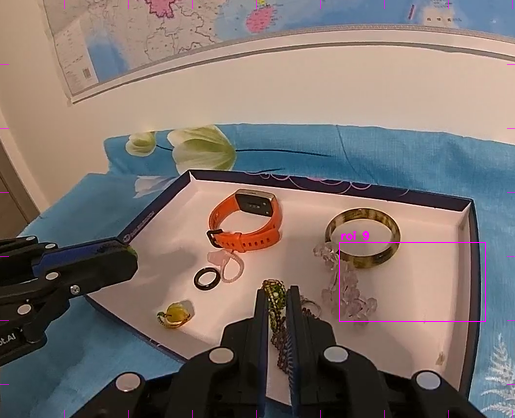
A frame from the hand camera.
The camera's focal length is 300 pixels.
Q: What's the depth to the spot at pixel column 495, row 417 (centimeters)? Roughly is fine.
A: 9 cm.
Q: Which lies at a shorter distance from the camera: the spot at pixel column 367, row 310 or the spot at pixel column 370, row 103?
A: The spot at pixel column 367, row 310 is nearer.
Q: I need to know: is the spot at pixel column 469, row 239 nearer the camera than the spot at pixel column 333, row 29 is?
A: Yes.
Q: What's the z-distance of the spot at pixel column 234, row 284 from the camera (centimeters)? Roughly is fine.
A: The depth is 23 cm.
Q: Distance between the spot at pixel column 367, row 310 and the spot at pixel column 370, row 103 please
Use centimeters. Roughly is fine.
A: About 21 cm apart.
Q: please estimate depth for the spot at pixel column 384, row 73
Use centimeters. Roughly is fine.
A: Around 26 cm.
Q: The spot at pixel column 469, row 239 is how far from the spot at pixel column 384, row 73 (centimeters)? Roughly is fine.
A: They're about 18 cm apart.
